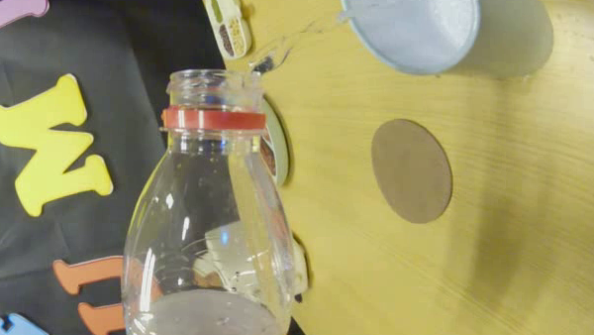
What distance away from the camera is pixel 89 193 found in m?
0.659

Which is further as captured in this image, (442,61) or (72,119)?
(72,119)

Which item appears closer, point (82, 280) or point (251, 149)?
point (251, 149)

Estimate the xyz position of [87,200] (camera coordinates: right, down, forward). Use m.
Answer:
(-0.498, 0.081, 0.659)

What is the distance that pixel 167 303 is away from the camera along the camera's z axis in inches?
3.08

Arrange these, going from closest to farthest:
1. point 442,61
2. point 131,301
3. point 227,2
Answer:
1. point 131,301
2. point 442,61
3. point 227,2

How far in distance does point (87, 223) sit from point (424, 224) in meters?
0.738

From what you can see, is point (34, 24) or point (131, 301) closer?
point (131, 301)

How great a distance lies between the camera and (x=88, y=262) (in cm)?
66.9

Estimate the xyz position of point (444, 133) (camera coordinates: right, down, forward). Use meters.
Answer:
(0.126, -0.036, 0.253)

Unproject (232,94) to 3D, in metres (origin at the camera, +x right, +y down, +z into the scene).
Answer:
(-0.017, -0.024, 0.090)

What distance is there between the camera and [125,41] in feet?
2.075

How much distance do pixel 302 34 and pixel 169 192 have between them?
37.3 cm

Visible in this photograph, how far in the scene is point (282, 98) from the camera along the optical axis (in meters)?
0.520

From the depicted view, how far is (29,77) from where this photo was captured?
0.566 m

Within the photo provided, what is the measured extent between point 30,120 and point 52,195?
0.232 m

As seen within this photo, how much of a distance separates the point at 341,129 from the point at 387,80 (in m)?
0.119

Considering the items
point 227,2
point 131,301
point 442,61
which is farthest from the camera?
point 227,2

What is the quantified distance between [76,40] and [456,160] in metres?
0.797

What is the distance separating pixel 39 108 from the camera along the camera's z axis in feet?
1.930

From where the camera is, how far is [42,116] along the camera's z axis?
23.40 inches

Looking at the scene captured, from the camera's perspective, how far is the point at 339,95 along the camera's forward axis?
379 millimetres
